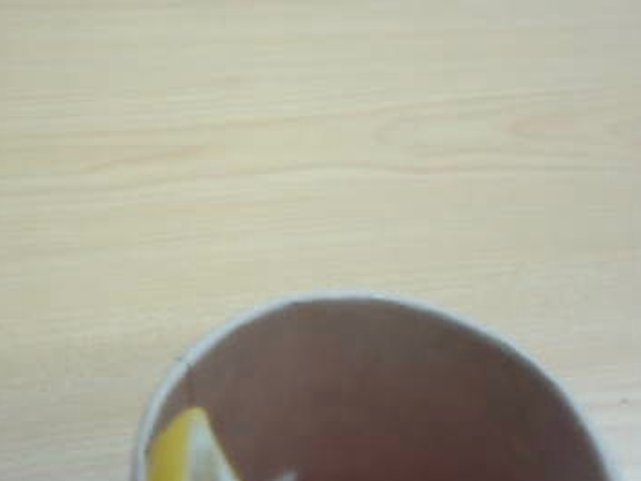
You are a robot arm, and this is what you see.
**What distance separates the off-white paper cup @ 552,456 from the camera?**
0.145 m

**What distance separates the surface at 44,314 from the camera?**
0.265 m

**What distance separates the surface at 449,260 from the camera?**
0.315 m

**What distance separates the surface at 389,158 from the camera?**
0.362 m

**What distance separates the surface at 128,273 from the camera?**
0.285 m

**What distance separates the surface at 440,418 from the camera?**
0.165 m

